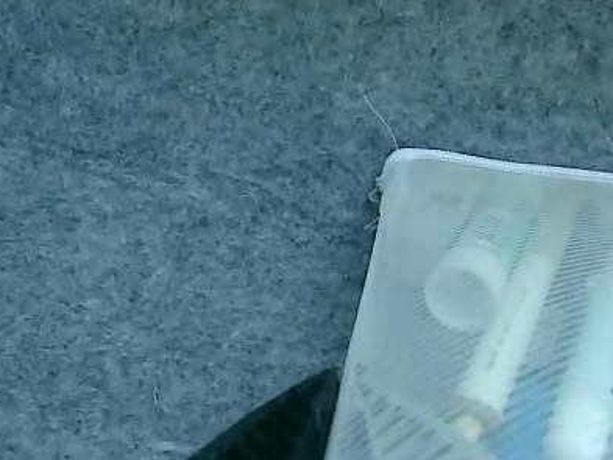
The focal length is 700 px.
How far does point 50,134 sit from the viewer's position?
25.5cm

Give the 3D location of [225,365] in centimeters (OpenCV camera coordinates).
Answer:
(-2.9, 4.8, 24.8)

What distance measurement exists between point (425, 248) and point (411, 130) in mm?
43

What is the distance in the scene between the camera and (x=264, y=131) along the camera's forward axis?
0.25 metres

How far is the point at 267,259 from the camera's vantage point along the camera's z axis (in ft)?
0.81

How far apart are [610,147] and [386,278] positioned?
90 millimetres

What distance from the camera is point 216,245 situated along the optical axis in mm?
249

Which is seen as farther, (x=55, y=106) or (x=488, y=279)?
(x=55, y=106)

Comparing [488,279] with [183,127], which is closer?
[488,279]

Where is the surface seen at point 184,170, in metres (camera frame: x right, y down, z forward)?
(-0.042, -0.020, 0.251)

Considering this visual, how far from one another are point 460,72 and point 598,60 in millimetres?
47

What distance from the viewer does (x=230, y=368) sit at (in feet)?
0.81

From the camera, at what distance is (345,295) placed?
244 mm

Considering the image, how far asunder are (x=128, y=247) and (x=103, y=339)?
0.03 m

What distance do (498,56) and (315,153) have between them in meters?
0.07

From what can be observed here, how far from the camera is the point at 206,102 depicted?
251 mm

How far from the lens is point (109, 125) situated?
25.3 cm

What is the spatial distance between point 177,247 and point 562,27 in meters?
0.15

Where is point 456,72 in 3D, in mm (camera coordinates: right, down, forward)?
(52, -54, 245)

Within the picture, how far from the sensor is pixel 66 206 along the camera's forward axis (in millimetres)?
254
